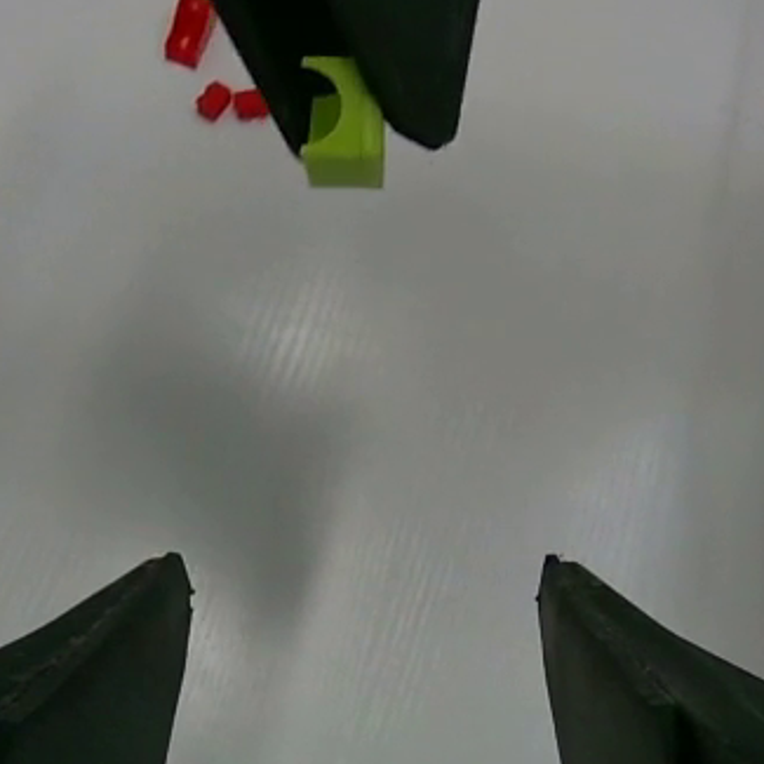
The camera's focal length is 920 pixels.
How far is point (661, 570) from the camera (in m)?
0.406
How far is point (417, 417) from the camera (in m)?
0.406
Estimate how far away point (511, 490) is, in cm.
40.4
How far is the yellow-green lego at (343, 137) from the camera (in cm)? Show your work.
Real size ≈ 2.1 cm
Edge pixels: (343, 57), (343, 186)
Size in the image = 186 - 57 = 129 px
Depth = focal length × real size / size in the image = 920 × 2.1 / 129 = 15.0 cm
